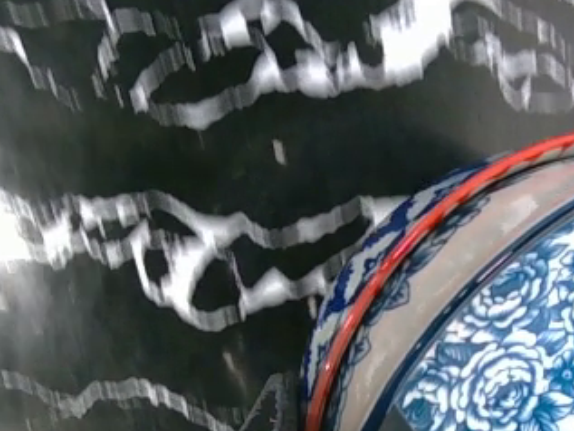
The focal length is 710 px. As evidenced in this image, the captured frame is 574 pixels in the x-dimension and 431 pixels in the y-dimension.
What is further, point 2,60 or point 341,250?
point 341,250

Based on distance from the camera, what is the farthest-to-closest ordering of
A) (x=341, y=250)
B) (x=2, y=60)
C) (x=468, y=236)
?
(x=341, y=250) > (x=2, y=60) > (x=468, y=236)

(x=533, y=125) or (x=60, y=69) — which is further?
(x=533, y=125)

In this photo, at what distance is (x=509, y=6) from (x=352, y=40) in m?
0.042

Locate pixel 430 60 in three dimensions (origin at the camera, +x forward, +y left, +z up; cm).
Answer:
(17.5, -3.5, 3.7)

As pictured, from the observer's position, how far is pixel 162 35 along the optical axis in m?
0.159

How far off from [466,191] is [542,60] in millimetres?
82

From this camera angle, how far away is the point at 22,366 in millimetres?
163

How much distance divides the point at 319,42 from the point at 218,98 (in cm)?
2.7

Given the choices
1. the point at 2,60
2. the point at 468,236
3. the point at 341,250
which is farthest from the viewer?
the point at 341,250

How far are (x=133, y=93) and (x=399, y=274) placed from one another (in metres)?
0.077

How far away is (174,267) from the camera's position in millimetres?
168

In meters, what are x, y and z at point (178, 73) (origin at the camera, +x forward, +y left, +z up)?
(0.161, 0.023, 0.030)

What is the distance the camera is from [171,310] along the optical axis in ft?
0.555

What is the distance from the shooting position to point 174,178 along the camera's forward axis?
6.47 inches

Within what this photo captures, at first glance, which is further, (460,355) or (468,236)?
(460,355)

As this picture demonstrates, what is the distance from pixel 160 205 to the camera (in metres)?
0.164

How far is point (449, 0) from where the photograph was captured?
174 mm

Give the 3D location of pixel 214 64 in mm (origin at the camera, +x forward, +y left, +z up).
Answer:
(163, 16, 33)

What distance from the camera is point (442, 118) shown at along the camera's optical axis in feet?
0.587

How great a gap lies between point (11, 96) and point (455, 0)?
0.103 meters

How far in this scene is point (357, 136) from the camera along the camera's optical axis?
17.4cm
